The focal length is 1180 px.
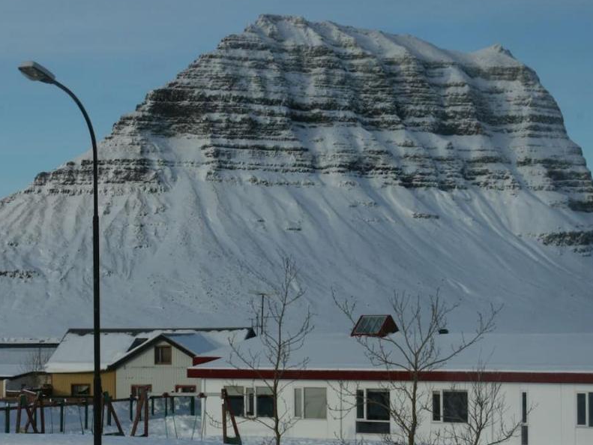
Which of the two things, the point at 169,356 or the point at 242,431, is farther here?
the point at 169,356

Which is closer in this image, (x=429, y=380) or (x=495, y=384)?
(x=495, y=384)

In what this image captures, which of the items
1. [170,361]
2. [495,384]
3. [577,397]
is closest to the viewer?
[495,384]

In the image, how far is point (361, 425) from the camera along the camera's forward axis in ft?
133

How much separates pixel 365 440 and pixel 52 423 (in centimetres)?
1303

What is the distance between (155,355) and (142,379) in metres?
1.66

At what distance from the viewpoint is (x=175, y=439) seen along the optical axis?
3020 centimetres

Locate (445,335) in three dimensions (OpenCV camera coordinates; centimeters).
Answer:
(641, 484, 5060)

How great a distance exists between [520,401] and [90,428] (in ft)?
54.6

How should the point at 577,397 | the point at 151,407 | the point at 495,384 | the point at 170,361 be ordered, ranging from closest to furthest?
the point at 495,384 → the point at 577,397 → the point at 151,407 → the point at 170,361

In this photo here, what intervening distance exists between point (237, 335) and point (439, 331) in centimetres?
3664

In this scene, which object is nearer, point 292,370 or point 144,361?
point 292,370

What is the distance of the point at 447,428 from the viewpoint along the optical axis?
38.3 meters

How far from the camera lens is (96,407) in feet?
54.2

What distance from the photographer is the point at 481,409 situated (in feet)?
65.4

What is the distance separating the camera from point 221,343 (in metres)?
76.6

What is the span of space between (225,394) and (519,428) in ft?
32.1

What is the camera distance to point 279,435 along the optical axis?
20247 mm

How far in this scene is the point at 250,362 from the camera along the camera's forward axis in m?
44.8

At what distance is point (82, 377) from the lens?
2932 inches

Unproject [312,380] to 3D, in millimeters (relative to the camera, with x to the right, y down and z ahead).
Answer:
(557, 5575, 41559)

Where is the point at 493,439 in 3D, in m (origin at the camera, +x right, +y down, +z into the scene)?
(6.26, 6.88, 37.36)

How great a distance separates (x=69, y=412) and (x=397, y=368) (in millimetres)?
19896
